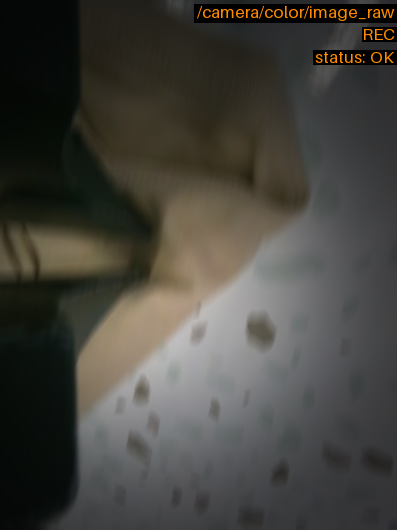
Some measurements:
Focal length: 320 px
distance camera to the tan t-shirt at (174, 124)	130 mm
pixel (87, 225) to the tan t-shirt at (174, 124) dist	54 mm
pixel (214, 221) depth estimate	138 mm
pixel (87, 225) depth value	120 mm
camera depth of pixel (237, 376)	181 mm
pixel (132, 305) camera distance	170 mm
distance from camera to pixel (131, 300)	169 mm
